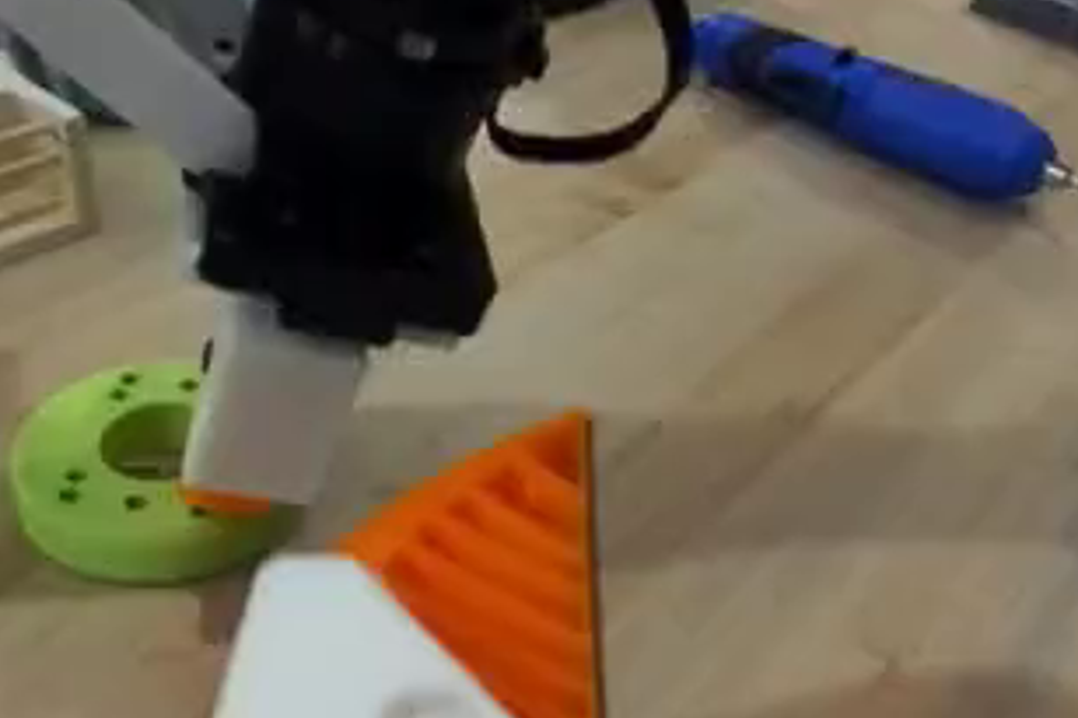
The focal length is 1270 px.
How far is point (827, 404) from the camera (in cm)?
48.3
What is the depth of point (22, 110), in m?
0.495
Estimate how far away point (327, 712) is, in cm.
13.1
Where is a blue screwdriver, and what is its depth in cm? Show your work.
Pixel: (943, 131)
Endpoints: (868, 156), (902, 72)
Size in pixels = √((902 - 868)² + (156 - 72)²) = 91 px
Real size ≈ 4.4 cm
Distance from the camera = focal length · real size / size in pixels = 1270 · 4.4 / 91 = 61.4 cm
